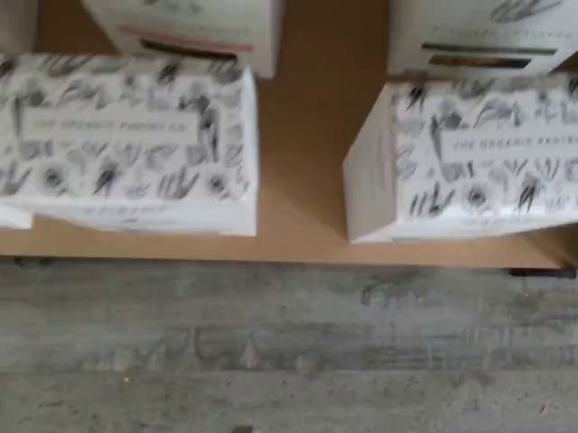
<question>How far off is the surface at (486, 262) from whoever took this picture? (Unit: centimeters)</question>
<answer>Along the camera's viewing axis, the surface at (486, 262) is 42.8 centimeters out.</answer>
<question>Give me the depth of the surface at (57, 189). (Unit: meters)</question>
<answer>The camera is separated from the surface at (57, 189) by 0.239 meters.</answer>
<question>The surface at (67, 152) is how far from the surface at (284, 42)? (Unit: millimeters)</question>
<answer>A straight line from the surface at (284, 42) to the surface at (67, 152) would be 250 millimeters long.</answer>
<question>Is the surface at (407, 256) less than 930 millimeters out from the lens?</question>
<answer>Yes</answer>
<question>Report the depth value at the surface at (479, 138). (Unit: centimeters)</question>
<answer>The surface at (479, 138) is at a depth of 24.5 centimeters.</answer>
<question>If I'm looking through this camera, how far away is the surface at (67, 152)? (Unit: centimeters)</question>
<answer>The distance between the lens and the surface at (67, 152) is 23.9 centimeters.</answer>
